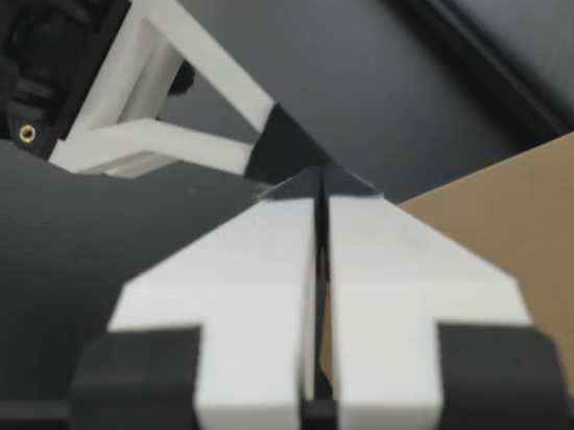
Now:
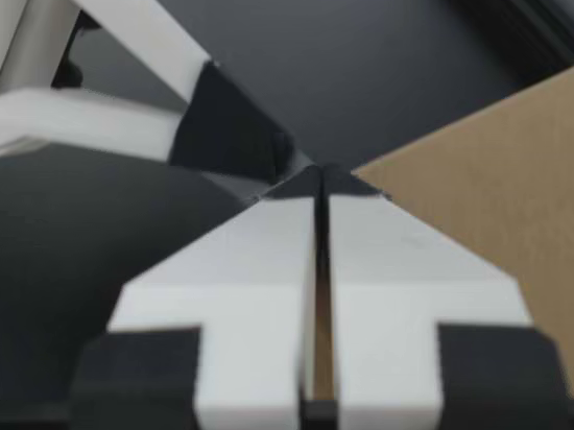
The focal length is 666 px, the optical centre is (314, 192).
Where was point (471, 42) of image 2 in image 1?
[484, 125]
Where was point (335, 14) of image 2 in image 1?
[371, 102]
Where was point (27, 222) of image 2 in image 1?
[124, 265]
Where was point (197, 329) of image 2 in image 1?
on the gripper
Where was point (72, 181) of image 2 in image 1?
[160, 232]
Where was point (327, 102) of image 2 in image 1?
[366, 173]
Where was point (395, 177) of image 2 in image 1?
[434, 209]
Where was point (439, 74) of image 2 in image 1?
[459, 151]
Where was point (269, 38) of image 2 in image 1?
[318, 121]
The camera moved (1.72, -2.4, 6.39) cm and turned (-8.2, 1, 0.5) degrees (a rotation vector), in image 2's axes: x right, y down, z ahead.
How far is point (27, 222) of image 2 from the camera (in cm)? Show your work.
Same point in image 1: (124, 265)
Lens distortion: small
With the camera's turn undone = (124, 265) rotated by (8.2, -1, -0.5) degrees = (113, 171)
Disparity in x = 113 - 27 = 86 px
Pixels from centre = 113 - 314 = -201 px
Depth = (focal length * move right - pixels from centre * move ahead) / disparity = (666 * 1.72 - (-201) * 6.39) / 86 = (1145.52 - (-1284.39)) / 86 = 2429.91 / 86 = 28.3 cm
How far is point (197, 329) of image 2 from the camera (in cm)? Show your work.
Same point in image 1: it moves with the camera, so can't triangulate
Estimated depth: about 6.2 cm
